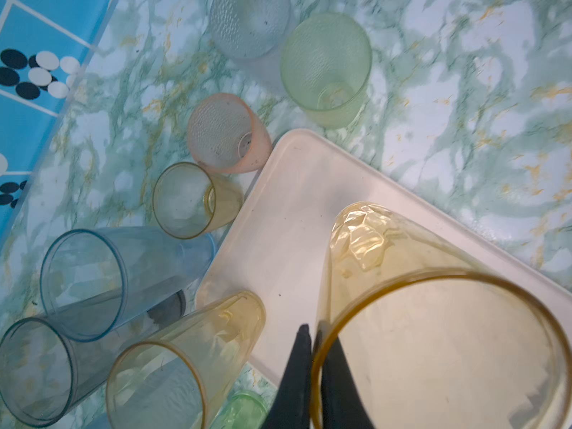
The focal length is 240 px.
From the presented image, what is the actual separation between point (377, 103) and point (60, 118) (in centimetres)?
48.6

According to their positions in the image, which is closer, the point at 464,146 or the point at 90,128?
the point at 464,146

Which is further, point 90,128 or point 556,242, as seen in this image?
point 90,128

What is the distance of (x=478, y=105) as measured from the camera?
23.3 centimetres

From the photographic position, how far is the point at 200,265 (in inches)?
12.36

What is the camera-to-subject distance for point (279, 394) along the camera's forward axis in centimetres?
6.6

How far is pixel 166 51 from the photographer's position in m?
0.35

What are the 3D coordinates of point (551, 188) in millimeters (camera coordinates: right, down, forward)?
(277, -24, 216)

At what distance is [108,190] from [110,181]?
0.045 feet

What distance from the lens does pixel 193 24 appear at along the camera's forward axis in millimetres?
336

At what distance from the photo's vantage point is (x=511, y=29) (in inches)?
8.61

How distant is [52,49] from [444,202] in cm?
58.5

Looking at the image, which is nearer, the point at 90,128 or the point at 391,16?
the point at 391,16

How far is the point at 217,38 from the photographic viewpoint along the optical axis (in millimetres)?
217

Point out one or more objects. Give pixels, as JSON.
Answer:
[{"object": "translucent amber tumbler", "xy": [440, 334]}]

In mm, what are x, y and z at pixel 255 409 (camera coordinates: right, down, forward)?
(-34, 221, 315)

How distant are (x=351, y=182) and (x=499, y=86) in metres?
0.18

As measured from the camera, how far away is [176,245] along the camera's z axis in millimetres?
272
